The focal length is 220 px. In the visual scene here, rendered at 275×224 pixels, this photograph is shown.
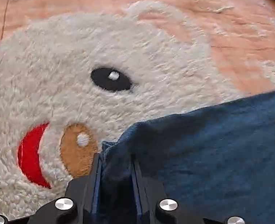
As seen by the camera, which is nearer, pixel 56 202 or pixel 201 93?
pixel 56 202

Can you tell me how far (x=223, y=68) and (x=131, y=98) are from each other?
11.9 cm

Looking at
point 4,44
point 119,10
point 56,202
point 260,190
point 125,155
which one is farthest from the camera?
point 119,10

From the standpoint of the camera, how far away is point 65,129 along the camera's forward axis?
0.14 meters

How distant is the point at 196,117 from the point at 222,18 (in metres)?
0.21

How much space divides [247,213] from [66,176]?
0.12 metres

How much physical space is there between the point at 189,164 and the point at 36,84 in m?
0.12

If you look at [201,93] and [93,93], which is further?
[201,93]

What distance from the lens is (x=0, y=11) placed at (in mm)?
182

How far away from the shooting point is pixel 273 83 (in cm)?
23.7

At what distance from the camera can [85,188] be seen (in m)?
0.09

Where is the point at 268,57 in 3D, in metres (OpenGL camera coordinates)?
(0.186, 0.074, -0.268)

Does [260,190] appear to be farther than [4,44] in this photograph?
No

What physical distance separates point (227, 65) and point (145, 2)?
12.4 centimetres

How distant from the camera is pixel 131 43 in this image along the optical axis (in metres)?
0.20

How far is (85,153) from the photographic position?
132 mm

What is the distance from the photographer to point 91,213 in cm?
7.5

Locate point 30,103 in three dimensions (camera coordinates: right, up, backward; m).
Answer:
(-0.072, 0.006, -0.140)

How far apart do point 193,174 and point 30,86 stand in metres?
0.13

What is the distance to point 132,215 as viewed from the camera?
105mm

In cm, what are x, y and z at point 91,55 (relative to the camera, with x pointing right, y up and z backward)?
(-3.7, 4.7, -17.7)

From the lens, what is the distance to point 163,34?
221 mm

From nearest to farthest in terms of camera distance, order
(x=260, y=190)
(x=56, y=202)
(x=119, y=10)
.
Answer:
(x=56, y=202) < (x=260, y=190) < (x=119, y=10)
